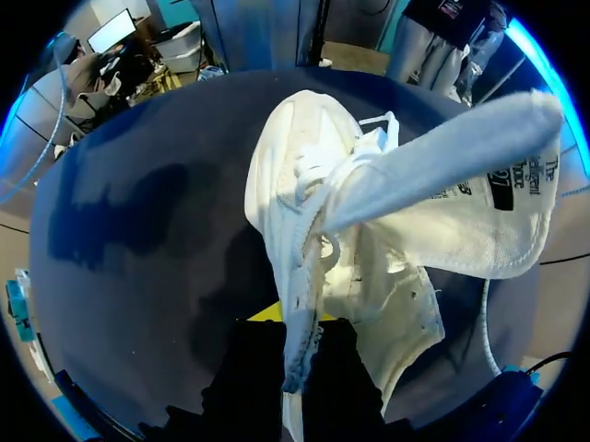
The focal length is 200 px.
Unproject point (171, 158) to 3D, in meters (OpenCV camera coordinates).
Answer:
(-0.147, -0.081, 0.193)

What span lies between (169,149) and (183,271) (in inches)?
5.94

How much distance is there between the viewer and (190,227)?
0.179 meters

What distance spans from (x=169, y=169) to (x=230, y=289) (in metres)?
0.155

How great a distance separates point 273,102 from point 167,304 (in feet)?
0.874

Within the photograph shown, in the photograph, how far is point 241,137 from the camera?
0.199 m

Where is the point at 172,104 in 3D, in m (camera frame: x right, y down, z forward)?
(-0.182, -0.183, 0.210)

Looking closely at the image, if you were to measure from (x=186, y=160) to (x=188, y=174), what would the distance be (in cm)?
2.0

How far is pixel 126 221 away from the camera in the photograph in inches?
6.97

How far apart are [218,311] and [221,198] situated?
11.2cm

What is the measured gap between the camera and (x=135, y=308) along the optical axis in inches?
6.26

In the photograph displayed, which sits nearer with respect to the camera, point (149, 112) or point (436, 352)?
point (436, 352)

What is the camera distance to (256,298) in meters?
0.168

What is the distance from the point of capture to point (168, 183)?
0.187 metres

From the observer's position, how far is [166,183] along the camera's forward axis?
187 mm

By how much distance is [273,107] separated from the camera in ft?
0.684

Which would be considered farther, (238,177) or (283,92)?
(283,92)

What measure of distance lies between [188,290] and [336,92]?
0.987 ft

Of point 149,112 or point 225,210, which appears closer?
point 225,210

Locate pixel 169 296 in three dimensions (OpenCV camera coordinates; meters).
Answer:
(-0.130, 0.075, 0.165)

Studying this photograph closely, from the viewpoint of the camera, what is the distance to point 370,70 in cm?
123.3
